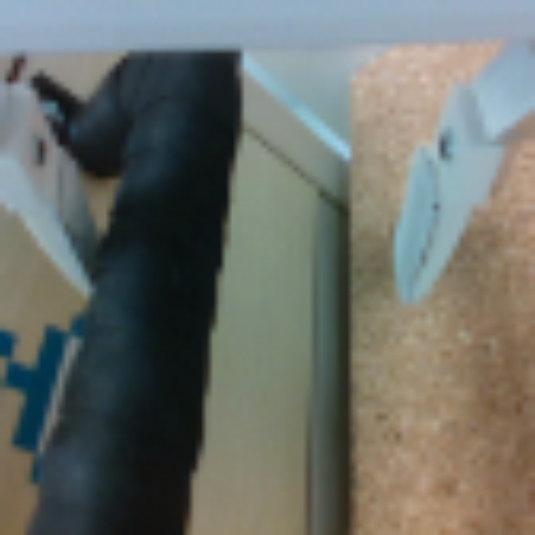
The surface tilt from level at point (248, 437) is 89 deg.
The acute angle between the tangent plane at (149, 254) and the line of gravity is 41 deg.
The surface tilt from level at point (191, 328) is 87 deg.
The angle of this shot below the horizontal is 36 deg.
